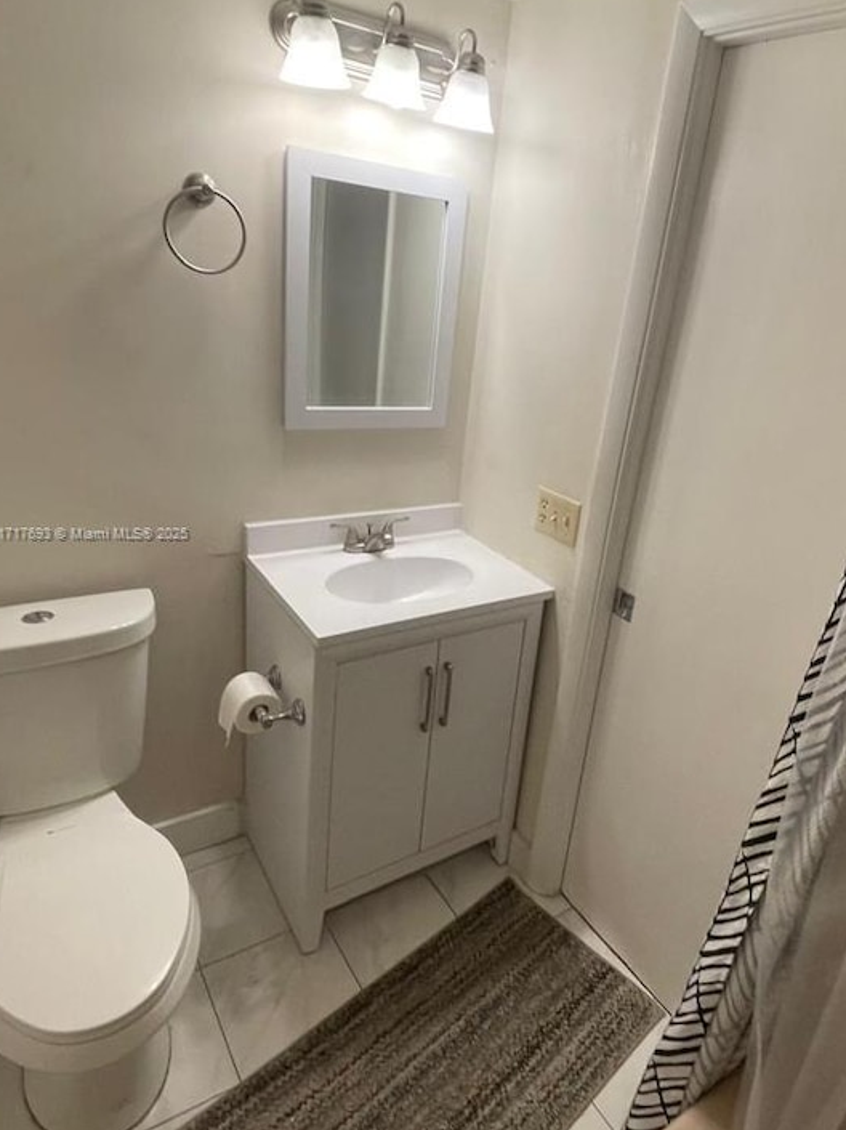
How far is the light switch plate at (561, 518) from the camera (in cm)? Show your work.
Endpoints: (540, 488), (572, 548)
Actual size ≈ 16.5 cm
Size in pixels = √((572 − 540)² + (548 − 488)²) = 68 px
Focal length ≈ 740 px
Distance = focal length × actual size ÷ size in pixels = 740 × 16.5 ÷ 68 = 179.6 cm
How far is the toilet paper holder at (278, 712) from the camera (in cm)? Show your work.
Endpoints: (271, 666), (271, 728)
Actual size ≈ 13.5 cm
Size in pixels = 728 − 666 = 62 px
Distance = focal length × actual size ÷ size in pixels = 740 × 13.5 ÷ 62 = 161.1 cm
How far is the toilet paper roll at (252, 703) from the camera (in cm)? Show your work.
Endpoints: (249, 671), (249, 736)
Actual size ≈ 14.0 cm
Size in pixels = 736 − 671 = 65 px
Distance = focal length × actual size ÷ size in pixels = 740 × 14.0 ÷ 65 = 159.4 cm
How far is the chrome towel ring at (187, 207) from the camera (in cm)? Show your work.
Endpoints: (201, 173), (202, 278)
Actual size ≈ 21.5 cm
Size in pixels = √((202 − 201)² + (278 − 173)²) = 105 px
Distance = focal length × actual size ÷ size in pixels = 740 × 21.5 ÷ 105 = 151.5 cm
